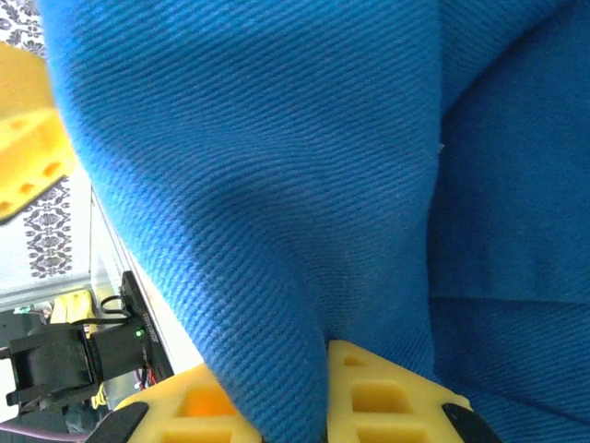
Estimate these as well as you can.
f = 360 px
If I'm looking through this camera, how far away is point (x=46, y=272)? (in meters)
0.718 meters
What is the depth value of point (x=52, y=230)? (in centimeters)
66.1 centimeters
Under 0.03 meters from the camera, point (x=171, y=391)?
No
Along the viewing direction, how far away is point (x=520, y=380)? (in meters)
0.116 meters
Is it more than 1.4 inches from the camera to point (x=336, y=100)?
Yes
